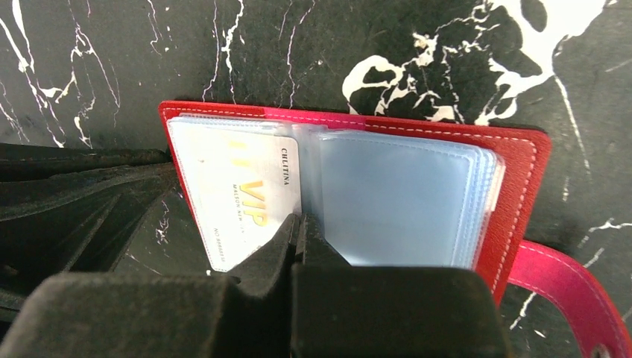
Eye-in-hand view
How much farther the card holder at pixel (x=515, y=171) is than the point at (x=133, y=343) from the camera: 0.075m.
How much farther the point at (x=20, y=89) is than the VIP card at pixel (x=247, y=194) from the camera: 0.057m.
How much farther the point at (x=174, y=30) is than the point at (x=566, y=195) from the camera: 0.031m.
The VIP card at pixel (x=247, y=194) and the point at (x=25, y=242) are 0.084m apart.
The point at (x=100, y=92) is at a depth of 0.175m.
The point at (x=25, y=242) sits 0.119m from the camera.
